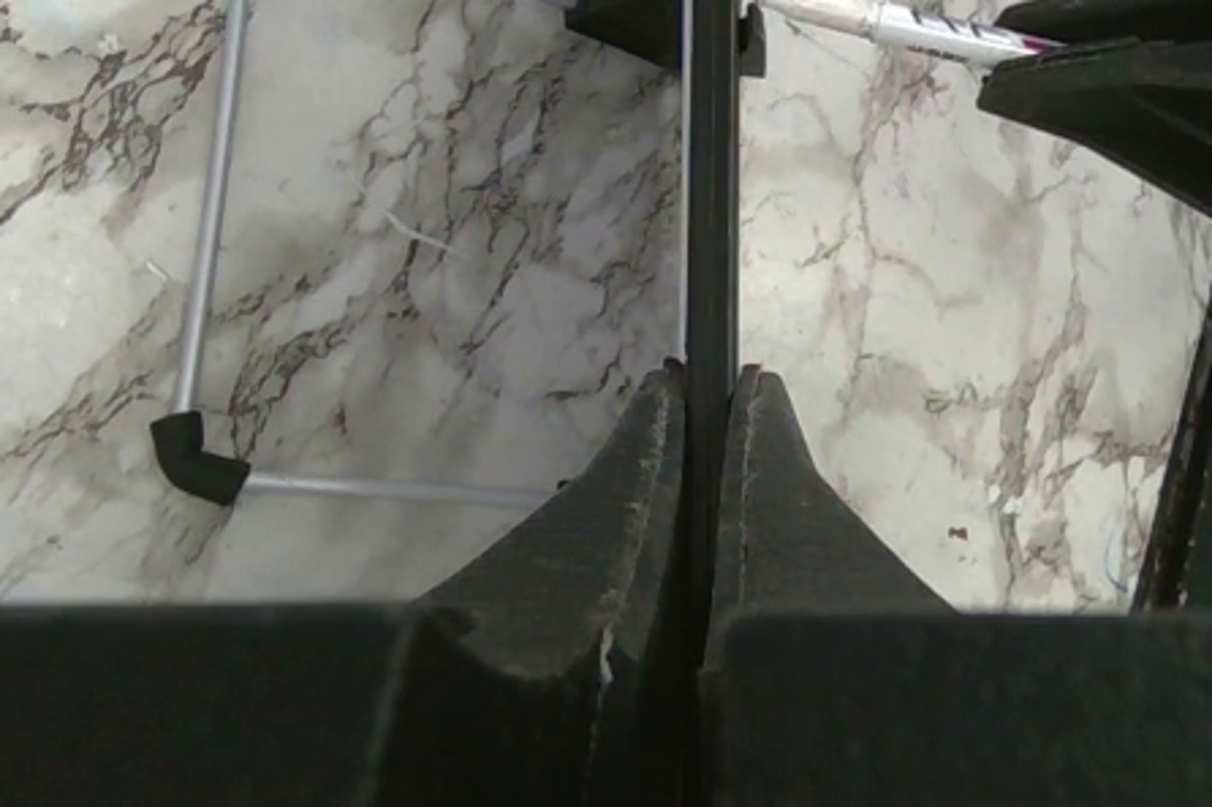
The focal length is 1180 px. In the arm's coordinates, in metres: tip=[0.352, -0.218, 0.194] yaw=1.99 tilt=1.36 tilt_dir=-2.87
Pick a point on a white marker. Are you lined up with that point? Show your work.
White marker: at (876, 20)
Going straight down, the gripper lands at: (308, 589)
Gap right in the picture ≈ 0.075 m
Gap up in the picture ≈ 0.121 m
Picture right, in the arm's axes = (cos(yaw), sin(yaw)) = (cos(1.99), sin(1.99)) = (-0.407, 0.913)
Picture up, in the arm's axes = (-sin(yaw), cos(yaw)) = (-0.913, -0.407)
Move = gap right · picture right + gap up · picture up = 0.075 · (-0.407, 0.913) + 0.121 · (-0.913, -0.407) = (-0.141, 0.019) m
Goal = tip + move = (0.352, -0.218) + (-0.141, 0.019) = (0.211, -0.199) m
Length of the move = √((-0.141)² + 0.019²) = 0.142 m
Lined up (within 0.02 m)? 0.142 ≥ 0.02, so no
